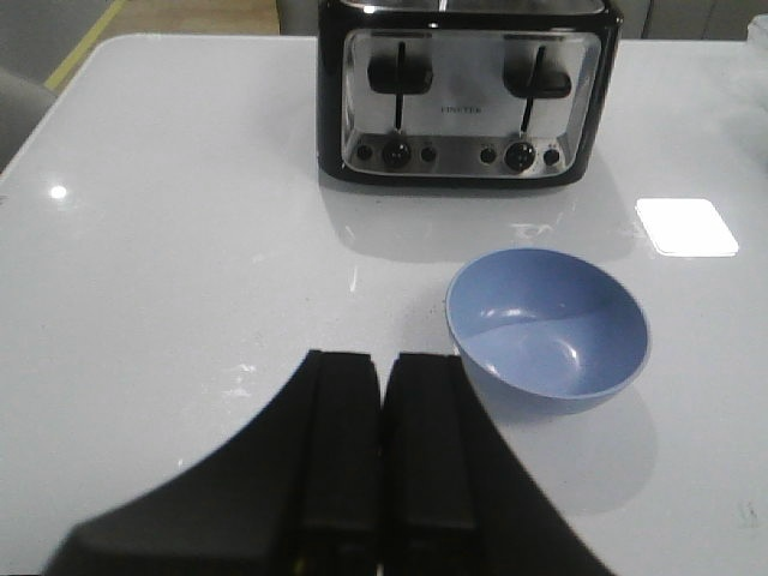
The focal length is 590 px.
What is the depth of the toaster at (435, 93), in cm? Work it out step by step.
Actual size ≈ 25.0 cm
Opposite edges: (317, 93), (605, 93)
Size in the image = 605 - 317 = 288 px
Depth = focal length · actual size / size in the image = 590 · 25.0 / 288 = 51.2 cm
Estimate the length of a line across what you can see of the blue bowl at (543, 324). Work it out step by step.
Actual size ≈ 13.1 cm
Opposite edges: (448, 294), (643, 361)
Size in the image = √((643 - 448)² + (361 - 294)²) = 206 px
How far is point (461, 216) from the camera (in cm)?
55.4
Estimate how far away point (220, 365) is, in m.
0.43
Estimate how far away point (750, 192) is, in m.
0.59
